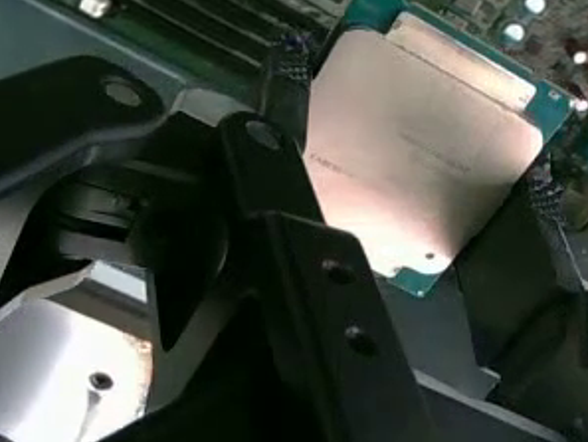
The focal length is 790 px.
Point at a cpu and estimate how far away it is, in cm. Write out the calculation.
Location: (416, 147)
Edge pixels: (311, 85), (502, 202)
Size in the image = sqrt((502 - 311)^2 + (202 - 85)^2) = 224 px
Actual size ≈ 4.2 cm
Distance from the camera = focal length * actual size / size in the image = 790 * 4.2 / 224 = 14.8 cm
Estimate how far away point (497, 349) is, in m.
0.133
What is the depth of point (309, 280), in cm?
8.2
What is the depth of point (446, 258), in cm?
15.5
